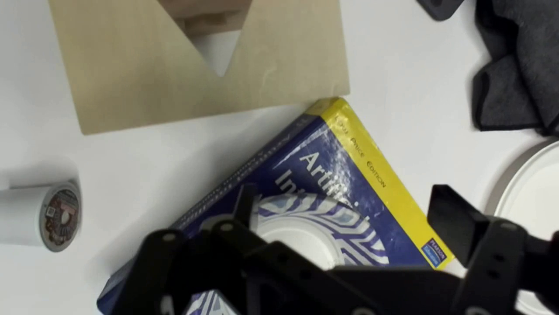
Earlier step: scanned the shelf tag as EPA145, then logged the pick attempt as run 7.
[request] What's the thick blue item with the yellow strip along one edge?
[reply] A book
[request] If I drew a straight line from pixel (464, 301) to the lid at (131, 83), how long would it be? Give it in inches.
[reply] 5.6in
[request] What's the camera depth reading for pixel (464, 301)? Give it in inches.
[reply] 2.9in
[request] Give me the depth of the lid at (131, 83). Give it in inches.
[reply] 5.5in
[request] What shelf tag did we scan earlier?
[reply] The shelf tag scanned earlier was EPA145.
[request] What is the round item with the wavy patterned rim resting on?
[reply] It's resting on the book.
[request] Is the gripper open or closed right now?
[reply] Looks open
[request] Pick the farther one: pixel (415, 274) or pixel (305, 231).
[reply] Pixel (305, 231)
